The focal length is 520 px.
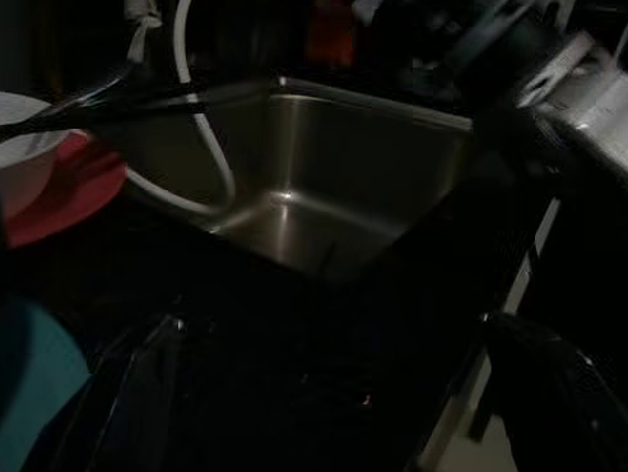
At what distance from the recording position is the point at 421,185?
756mm

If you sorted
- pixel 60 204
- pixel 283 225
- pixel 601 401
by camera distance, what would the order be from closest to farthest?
pixel 601 401, pixel 60 204, pixel 283 225

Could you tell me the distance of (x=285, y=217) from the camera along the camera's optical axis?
2.610 feet

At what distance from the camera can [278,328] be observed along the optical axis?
249 mm

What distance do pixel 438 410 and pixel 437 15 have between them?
17.1 centimetres

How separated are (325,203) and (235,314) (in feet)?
1.886

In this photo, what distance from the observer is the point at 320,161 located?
2.673ft

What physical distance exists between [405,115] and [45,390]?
63.3cm

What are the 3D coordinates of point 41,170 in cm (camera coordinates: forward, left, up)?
(27.7, 14.8, 3.6)

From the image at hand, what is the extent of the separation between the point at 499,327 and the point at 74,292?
21.7cm

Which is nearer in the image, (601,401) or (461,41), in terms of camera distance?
(601,401)

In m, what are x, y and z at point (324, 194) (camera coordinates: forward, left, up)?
(0.826, -0.016, 0.066)

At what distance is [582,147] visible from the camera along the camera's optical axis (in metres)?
0.212

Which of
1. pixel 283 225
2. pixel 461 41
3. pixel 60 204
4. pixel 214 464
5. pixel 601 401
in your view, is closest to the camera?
pixel 601 401

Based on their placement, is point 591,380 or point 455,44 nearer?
point 591,380

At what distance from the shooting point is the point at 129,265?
28.0cm

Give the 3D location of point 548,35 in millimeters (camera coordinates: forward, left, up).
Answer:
(226, -100, 85)

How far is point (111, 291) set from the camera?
0.258 m

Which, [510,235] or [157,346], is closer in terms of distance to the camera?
[157,346]

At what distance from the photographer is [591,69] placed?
8.53 inches

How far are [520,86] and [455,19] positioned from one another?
0.138ft

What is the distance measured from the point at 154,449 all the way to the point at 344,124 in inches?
28.24

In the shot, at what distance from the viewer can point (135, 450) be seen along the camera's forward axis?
8.0 cm
